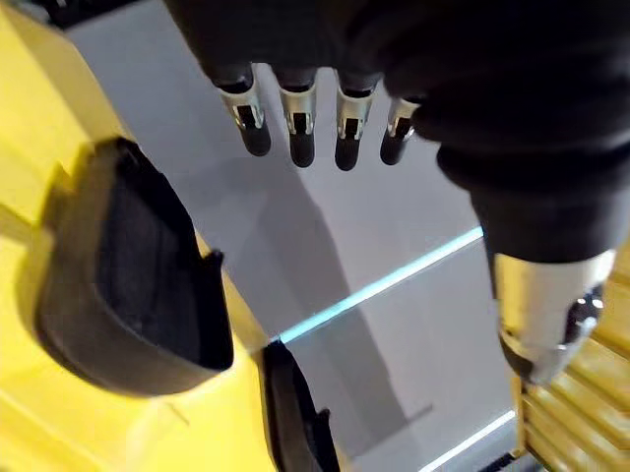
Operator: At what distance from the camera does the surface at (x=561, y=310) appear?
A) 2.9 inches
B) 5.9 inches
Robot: A) 2.9 inches
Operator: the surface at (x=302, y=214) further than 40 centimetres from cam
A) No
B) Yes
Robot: B) Yes
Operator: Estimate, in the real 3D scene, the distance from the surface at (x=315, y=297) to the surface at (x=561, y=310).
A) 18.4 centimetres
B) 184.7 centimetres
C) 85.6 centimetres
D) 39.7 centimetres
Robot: C) 85.6 centimetres
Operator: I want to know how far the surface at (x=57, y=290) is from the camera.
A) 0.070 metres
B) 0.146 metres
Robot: B) 0.146 metres
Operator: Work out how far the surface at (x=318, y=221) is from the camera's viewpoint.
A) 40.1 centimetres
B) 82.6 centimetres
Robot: B) 82.6 centimetres
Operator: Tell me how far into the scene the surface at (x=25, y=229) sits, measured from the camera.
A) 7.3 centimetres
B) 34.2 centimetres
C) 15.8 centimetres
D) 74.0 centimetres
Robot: C) 15.8 centimetres
